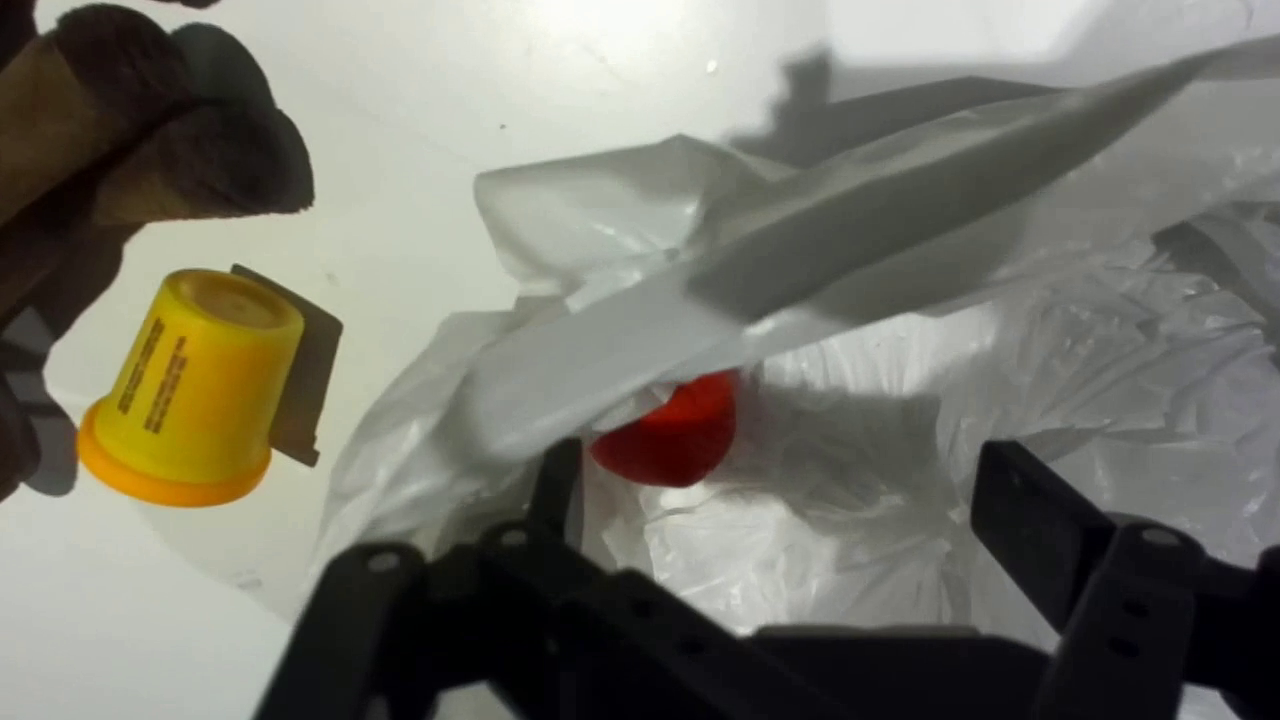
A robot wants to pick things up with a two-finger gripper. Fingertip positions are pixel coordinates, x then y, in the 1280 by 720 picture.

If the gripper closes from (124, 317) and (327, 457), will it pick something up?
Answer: Yes

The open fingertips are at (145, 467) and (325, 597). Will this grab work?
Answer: No

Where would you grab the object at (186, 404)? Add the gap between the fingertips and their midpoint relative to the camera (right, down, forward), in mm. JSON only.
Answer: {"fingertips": [[169, 238], [253, 502]], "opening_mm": 86, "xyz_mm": [-128, 5, 220]}

